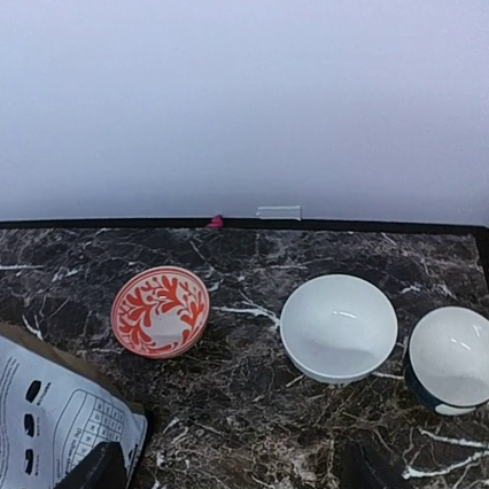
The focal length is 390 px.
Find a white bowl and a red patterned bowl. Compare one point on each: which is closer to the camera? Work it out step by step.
White bowl: pixel (338, 320), depth ≈ 41.7 cm
Red patterned bowl: pixel (162, 308), depth ≈ 47.5 cm
Compare the depths: 41.7 < 47.5
Closer: white bowl
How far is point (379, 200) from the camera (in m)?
0.523
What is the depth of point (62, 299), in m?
0.526
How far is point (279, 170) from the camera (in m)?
0.512
